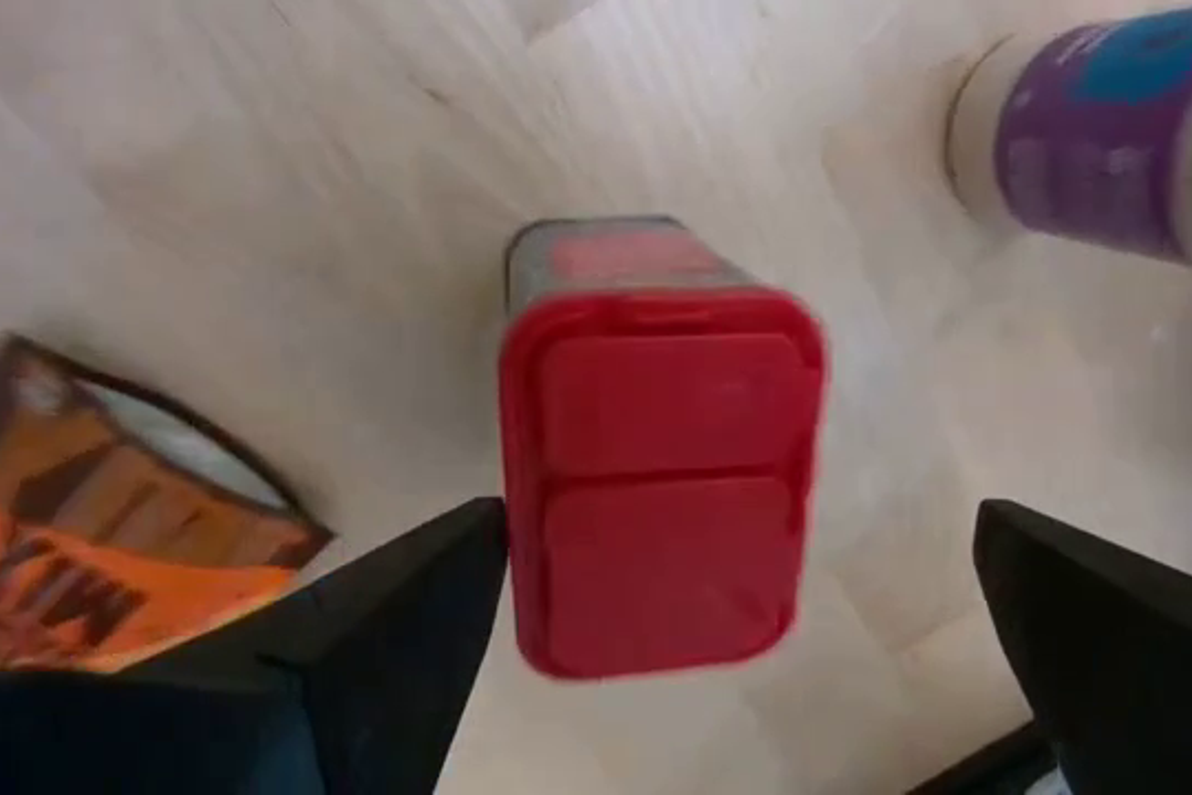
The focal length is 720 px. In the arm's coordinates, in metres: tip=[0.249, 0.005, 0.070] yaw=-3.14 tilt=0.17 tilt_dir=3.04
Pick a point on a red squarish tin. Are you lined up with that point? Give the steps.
Red squarish tin: at (658, 478)
Spot straight below the gripper: (741, 518)
Offset right in the picture: about -0.013 m
Offset up in the picture: about 0.008 m
Picture right, in the arm's axes = (cos(yaw), sin(yaw)) = (cos(-3.14), sin(-3.14)) = (-1.000, -0.002)
Picture up, in the arm's axes = (-sin(yaw), cos(yaw)) = (0.002, -1.000)
Move = offset right * picture right + offset up * picture up = -0.013 * (-1.000, -0.002) + 0.008 * (0.002, -1.000) = (0.013, -0.008) m
Target = tip + move = (0.249, 0.005) + (0.013, -0.008) = (0.262, -0.003) m
Distance to move = sqrt(0.013^2 + (-0.008)^2) = 0.015 m
Lined up (within 0.02 m)? 0.015 < 0.02, so yes
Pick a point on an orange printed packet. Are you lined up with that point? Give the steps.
Orange printed packet: at (96, 542)
Spot straight below the gripper: (741, 518)
Offset right in the picture: about -0.128 m
Offset up in the picture: about -0.029 m
Picture right, in the arm's axes = (cos(yaw), sin(yaw)) = (cos(-3.14), sin(-3.14)) = (-1.000, -0.002)
Picture up, in the arm's axes = (-sin(yaw), cos(yaw)) = (0.002, -1.000)
Move = offset right * picture right + offset up * picture up = -0.128 * (-1.000, -0.002) + (-0.029) * (0.002, -1.000) = (0.128, 0.029) m
Target = tip + move = (0.249, 0.005) + (0.128, 0.029) = (0.377, 0.034) m
Distance to move = sqrt(0.128^2 + 0.029^2) = 0.131 m
Lined up (within 0.02 m)? 0.131 >= 0.02, so no
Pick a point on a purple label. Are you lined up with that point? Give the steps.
Purple label: at (1168, 133)
Spot straight below the gripper: (741, 518)
Offset right in the picture: about 0.075 m
Offset up in the picture: about 0.056 m
Picture right, in the arm's axes = (cos(yaw), sin(yaw)) = (cos(-3.14), sin(-3.14)) = (-1.000, -0.002)
Picture up, in the arm's axes = (-sin(yaw), cos(yaw)) = (0.002, -1.000)
Move = offset right * picture right + offset up * picture up = 0.075 * (-1.000, -0.002) + 0.056 * (0.002, -1.000) = (-0.075, -0.056) m
Target = tip + move = (0.249, 0.005) + (-0.075, -0.056) = (0.174, -0.051) m
Distance to move = sqrt((-0.075)^2 + (-0.056)^2) = 0.094 m
Lined up (within 0.02 m)? 0.094 >= 0.02, so no
